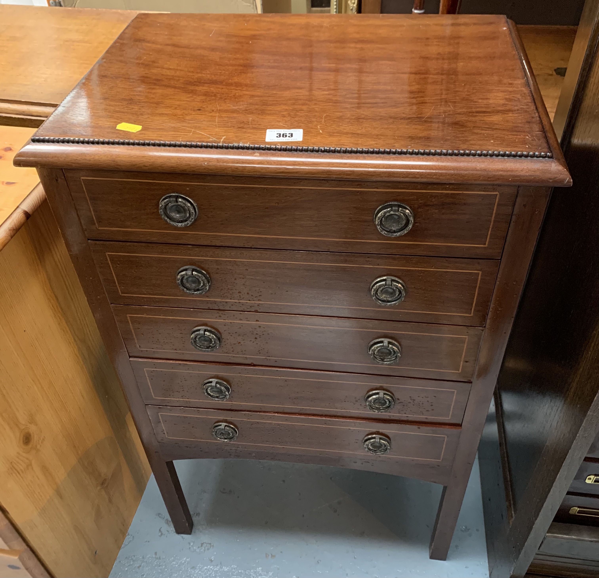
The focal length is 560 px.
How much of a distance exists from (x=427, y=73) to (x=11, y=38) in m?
0.98

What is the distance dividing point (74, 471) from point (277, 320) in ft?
1.92

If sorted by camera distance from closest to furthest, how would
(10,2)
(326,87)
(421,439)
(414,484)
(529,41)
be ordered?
(326,87) < (421,439) < (529,41) < (414,484) < (10,2)

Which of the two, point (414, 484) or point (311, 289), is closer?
point (311, 289)

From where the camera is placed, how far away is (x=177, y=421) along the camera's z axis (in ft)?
3.51

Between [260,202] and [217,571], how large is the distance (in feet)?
3.11

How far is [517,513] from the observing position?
109cm

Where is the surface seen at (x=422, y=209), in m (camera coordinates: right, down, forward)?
(0.15, -0.10, 0.70)

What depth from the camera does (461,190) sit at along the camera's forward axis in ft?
2.22

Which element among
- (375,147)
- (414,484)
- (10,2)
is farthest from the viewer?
(10,2)

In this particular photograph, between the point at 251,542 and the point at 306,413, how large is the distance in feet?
1.66

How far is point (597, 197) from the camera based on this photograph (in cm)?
79

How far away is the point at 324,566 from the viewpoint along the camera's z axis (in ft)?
4.19

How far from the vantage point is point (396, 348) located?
86cm

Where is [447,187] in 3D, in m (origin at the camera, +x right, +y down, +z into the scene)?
(0.18, -0.12, 0.68)

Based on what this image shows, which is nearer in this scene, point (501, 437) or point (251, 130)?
point (251, 130)

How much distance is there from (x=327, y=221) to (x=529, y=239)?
26cm

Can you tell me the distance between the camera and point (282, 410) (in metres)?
1.02

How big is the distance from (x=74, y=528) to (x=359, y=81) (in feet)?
3.34

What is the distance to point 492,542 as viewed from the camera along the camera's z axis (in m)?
1.26

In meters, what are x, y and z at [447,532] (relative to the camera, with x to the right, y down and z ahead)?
(0.32, 0.53, 1.21)

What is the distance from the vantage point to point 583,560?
108cm

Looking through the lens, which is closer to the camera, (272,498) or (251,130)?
(251,130)
